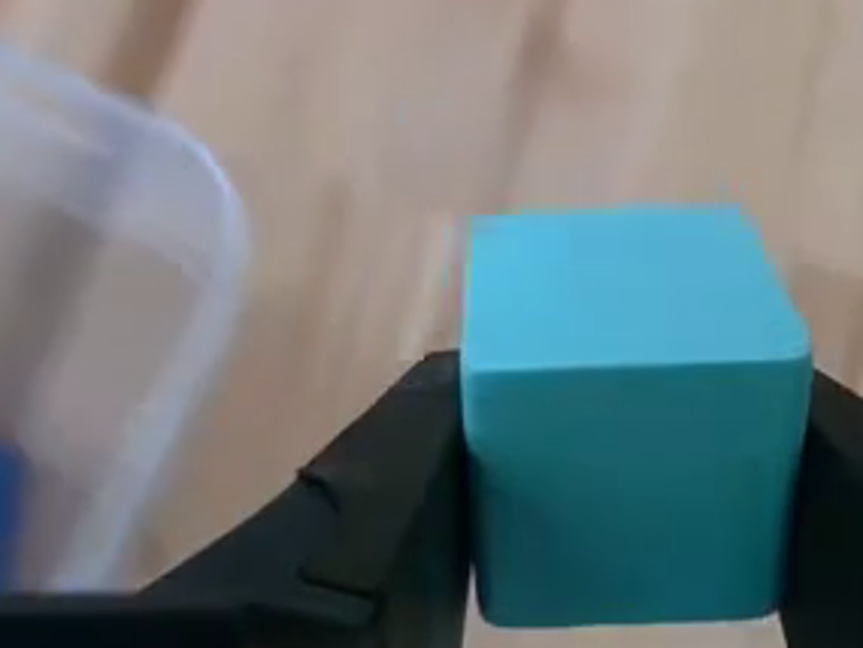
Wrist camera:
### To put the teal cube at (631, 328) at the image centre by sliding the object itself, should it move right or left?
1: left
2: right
1

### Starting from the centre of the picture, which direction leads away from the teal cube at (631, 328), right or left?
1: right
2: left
2

